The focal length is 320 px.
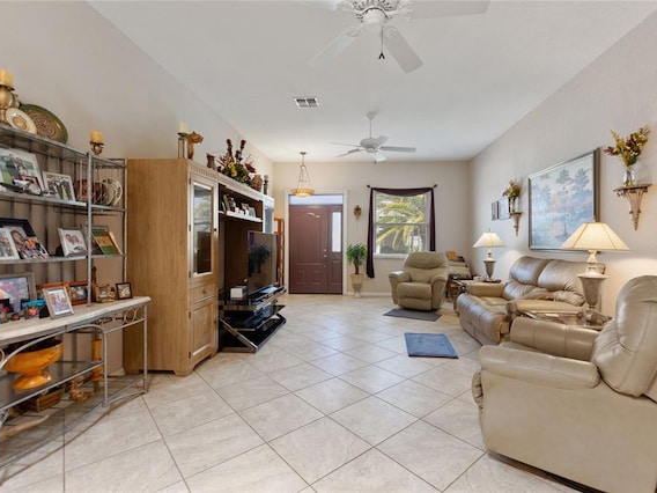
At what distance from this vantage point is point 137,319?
2682 millimetres

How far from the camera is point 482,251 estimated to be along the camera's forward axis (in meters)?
6.14

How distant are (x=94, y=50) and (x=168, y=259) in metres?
1.78

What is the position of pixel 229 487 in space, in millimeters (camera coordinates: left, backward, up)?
(479, -1581, -1180)

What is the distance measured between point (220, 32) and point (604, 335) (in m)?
3.57

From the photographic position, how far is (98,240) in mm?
2462

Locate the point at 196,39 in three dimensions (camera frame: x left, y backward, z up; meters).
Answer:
(1.19, -2.94, 1.87)

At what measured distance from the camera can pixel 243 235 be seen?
412 cm

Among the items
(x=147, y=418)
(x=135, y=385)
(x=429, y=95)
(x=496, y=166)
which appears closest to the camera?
(x=147, y=418)

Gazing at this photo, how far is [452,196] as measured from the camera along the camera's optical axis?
698cm

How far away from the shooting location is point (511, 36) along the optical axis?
2.71 meters

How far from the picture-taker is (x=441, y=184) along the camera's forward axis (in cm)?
702

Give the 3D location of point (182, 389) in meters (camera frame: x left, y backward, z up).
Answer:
(1.19, -2.66, -1.17)

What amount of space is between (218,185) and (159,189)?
693mm

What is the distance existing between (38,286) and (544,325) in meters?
3.34

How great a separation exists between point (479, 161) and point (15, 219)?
6.77 m

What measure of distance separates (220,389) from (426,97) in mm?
3898

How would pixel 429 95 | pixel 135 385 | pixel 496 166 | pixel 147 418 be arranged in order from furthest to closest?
pixel 496 166, pixel 429 95, pixel 135 385, pixel 147 418

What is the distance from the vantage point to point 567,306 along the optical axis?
279 cm

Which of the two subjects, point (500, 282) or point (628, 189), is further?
point (500, 282)

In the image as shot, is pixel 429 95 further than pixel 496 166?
No

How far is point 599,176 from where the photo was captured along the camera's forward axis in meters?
3.07

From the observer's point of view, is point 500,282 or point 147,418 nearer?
point 147,418
